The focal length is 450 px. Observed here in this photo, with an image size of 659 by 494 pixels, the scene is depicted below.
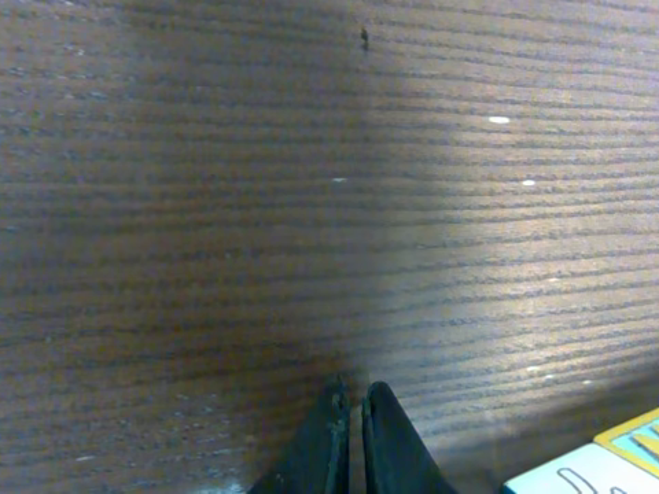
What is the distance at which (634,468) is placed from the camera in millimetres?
109

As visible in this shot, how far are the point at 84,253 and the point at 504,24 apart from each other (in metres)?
0.107

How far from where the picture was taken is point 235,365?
0.093m

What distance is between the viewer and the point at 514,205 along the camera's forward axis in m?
0.110

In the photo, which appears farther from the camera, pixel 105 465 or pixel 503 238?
pixel 503 238

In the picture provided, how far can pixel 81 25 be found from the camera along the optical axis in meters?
0.083

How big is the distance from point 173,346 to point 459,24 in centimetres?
9.6

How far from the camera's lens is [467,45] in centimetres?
10.4

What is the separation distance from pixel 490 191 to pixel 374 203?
0.031 metres

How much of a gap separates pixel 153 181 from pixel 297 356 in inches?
1.81

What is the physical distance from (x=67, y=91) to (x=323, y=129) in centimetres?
4.8

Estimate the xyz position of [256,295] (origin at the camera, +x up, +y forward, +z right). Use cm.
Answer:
(-1.0, 9.4, -1.5)

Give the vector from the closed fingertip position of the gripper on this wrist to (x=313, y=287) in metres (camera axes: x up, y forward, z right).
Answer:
(0.025, 0.002, -0.008)

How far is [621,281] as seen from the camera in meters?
0.121

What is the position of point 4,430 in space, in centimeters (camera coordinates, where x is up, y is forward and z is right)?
(-3.3, 8.3, -5.8)

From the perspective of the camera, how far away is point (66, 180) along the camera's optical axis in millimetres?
84

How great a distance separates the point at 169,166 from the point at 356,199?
0.039 m

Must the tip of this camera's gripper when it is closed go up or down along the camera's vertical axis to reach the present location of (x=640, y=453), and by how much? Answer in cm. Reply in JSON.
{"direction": "down", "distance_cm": 2.1}

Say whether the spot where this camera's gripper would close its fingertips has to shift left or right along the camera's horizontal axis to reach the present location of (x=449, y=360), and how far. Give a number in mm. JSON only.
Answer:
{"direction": "right", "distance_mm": 24}

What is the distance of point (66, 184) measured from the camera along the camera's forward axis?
8.4 centimetres

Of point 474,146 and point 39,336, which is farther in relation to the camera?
point 474,146

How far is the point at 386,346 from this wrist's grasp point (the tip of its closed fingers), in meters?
0.016

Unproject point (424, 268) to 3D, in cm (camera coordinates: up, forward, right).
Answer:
(-0.5, 10.4, 2.3)

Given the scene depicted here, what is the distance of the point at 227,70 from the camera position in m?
0.090
